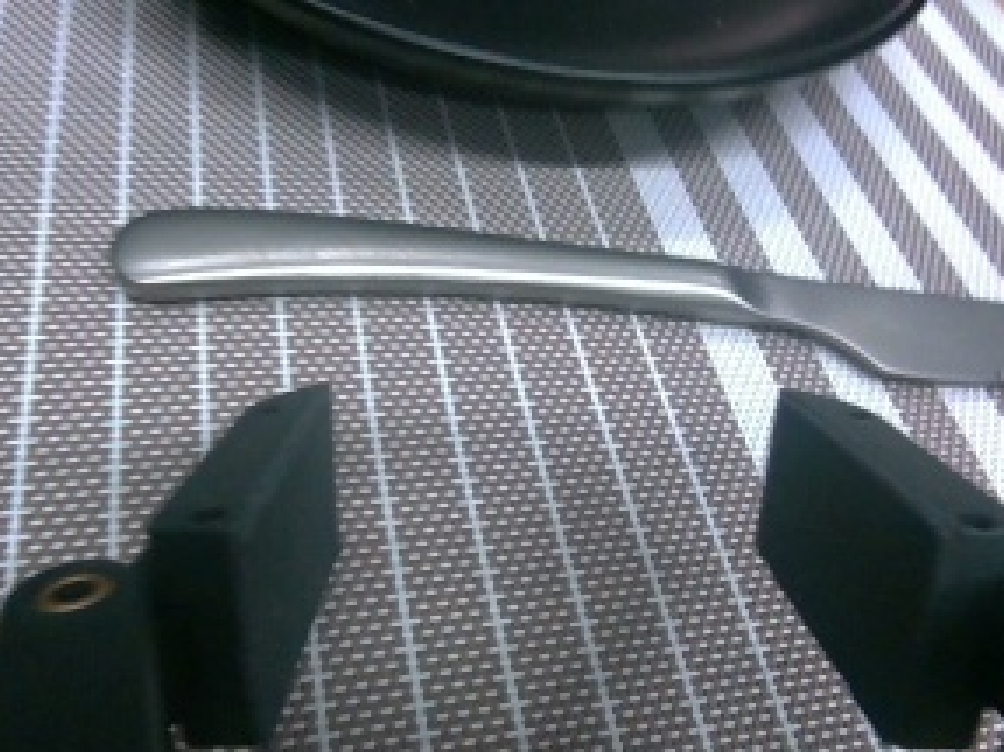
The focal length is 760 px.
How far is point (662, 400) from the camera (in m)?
0.134
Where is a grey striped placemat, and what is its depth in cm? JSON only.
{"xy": [568, 683], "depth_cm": 10.6}
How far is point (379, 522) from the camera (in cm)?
11.3
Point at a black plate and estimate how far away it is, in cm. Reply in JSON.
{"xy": [767, 33], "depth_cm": 16.7}
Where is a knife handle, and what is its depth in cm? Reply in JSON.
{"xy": [190, 253], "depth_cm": 12.6}
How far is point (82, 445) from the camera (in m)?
0.111
